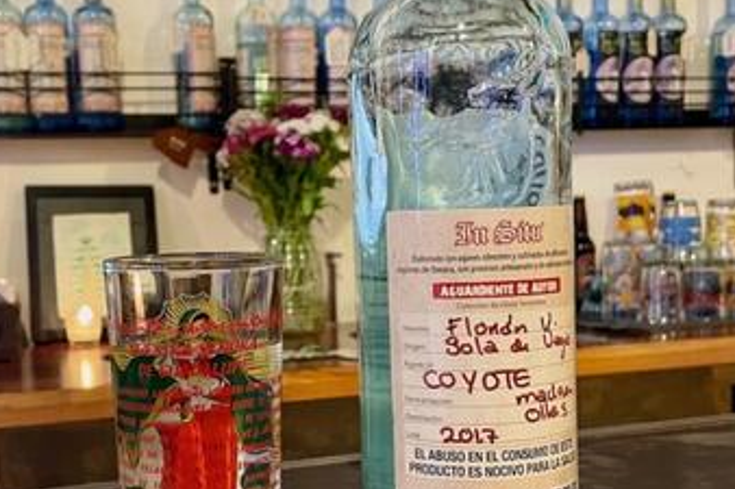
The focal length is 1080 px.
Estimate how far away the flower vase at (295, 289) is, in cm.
171.9
